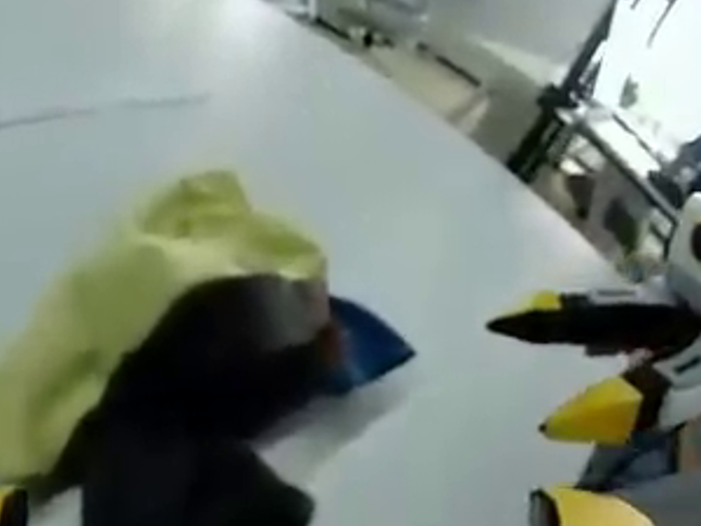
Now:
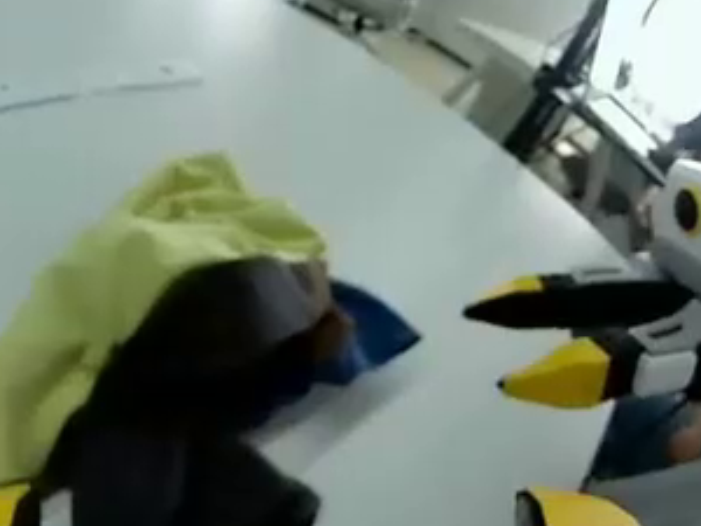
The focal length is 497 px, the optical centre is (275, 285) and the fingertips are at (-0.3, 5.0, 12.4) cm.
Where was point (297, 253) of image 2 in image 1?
[300, 271]
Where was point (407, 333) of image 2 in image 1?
[403, 348]
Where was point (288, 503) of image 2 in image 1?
[285, 506]
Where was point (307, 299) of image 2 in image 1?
[307, 313]
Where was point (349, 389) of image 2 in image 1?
[345, 400]
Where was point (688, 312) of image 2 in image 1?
out of view
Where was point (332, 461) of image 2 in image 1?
[329, 468]
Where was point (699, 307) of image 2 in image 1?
out of view
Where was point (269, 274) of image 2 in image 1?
[273, 290]
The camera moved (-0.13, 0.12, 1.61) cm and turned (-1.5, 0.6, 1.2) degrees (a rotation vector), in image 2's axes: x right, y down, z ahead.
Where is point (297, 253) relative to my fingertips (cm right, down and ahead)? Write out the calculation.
Match in image 1: (300, 271)
Lens distortion: small
Corrected for the turn = (300, 271) rotated by (1.5, -0.6, -1.2) degrees = (294, 258)
Disparity in y = 258 - 253 = 5 px, too small to triangulate
Estimated depth ≈ 36.3 cm
Right of the camera = (x - centre x) × depth / focal length = (297 - 275) × 36.3 / 497 = 1.6 cm
Down from the camera = (y - centre y) × depth / focal length = (253 - 285) × 36.3 / 497 = -2.3 cm
Offset = (right, down, depth) - fingertips = (1.6, -2.3, 36.3) - (-0.3, 5.0, 12.4) = (1.9, -7.3, 23.9) cm
Is that point where the fingertips would close? no
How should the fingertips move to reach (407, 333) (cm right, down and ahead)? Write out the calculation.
Match in image 1: (403, 348)
Lens distortion: small
Corrected for the turn = (403, 348) rotated by (1.5, -0.6, -1.2) degrees = (398, 332)
Disparity in x = 398 - 407 = -9 px, too small to triangulate
Estimated depth ≈ 30.8 cm
Right of the camera ≈ 8.4 cm
Down from the camera ≈ 3.1 cm
Offset = (right, down, depth) - fingertips = (8.4, 3.1, 30.8) - (-0.3, 5.0, 12.4) = (8.7, -1.9, 18.4) cm
Is that point where the fingertips would close? no
